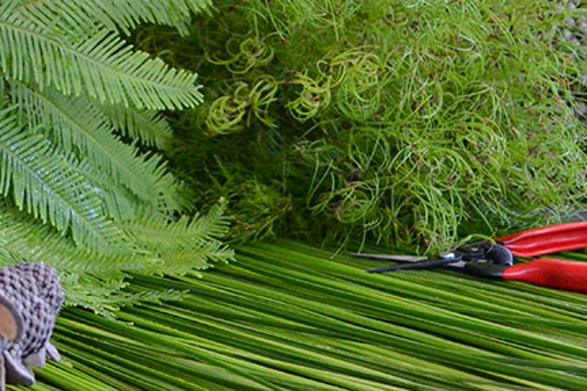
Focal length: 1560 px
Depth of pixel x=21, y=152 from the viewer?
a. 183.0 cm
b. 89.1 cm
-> b. 89.1 cm
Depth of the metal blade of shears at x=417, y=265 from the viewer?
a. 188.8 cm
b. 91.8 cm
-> b. 91.8 cm
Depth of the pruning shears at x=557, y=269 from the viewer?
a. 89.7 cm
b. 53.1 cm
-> a. 89.7 cm
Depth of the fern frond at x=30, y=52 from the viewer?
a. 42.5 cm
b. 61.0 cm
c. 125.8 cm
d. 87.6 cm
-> d. 87.6 cm
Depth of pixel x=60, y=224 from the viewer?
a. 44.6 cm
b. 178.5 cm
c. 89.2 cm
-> c. 89.2 cm
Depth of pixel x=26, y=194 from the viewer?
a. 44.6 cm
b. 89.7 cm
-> b. 89.7 cm
